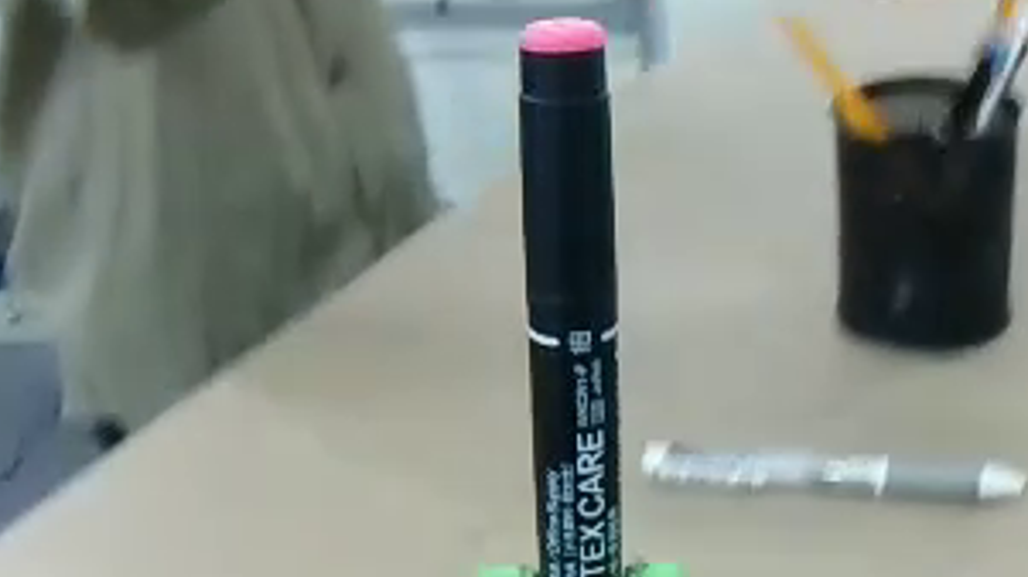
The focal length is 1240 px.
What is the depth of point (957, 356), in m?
0.495
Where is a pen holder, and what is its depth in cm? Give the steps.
Pixel: (923, 196)
Edges: (837, 208), (1011, 217)
Span in pixels = √((1011 − 837)² + (217 − 208)²) = 174 px
True span ≈ 7.3 cm
Depth = focal length × true span / span in pixels = 1240 × 7.3 / 174 = 52.0 cm
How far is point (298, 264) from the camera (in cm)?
76.5
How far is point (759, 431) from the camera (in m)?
0.469
